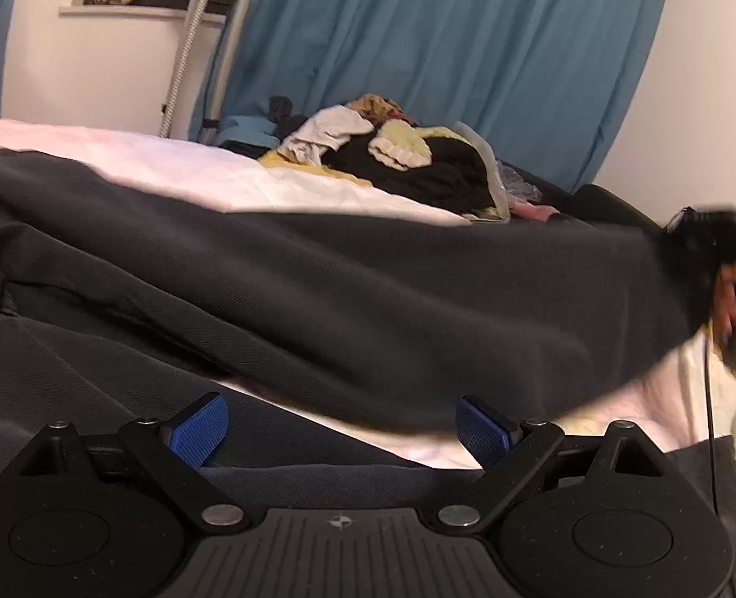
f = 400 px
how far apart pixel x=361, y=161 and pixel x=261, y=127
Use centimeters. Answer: 40.0 cm
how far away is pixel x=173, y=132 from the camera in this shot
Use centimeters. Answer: 109.1 cm
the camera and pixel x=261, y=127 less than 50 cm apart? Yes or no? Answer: no
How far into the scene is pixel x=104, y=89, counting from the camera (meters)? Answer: 1.110 m
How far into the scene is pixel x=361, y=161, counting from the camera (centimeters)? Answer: 103.4 cm
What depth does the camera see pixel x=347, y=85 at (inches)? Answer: 50.8 in
